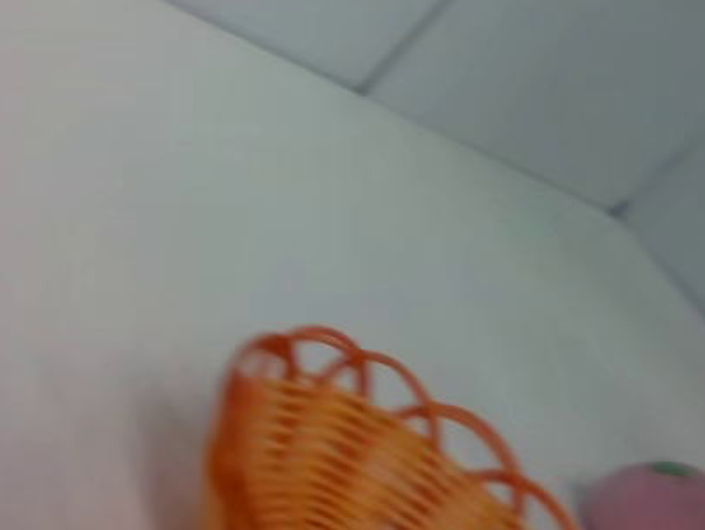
- Distance between the spot at (516, 171) and the spot at (590, 336) please
I need it in inches.
- 7.6 inches
- I need to know: is the spot at (316, 23) over 10 inches from the camera? (yes/no)
- Yes
- How far away from the viewer does the spot at (590, 336) sit? I need it in inches.
- 23.4 inches
- How far away does the spot at (353, 290) sit from the point where this was shot? I need it in inches.
- 16.3 inches
- Estimate the camera's range to the spot at (516, 171). I need it in inches.
- 29.7 inches
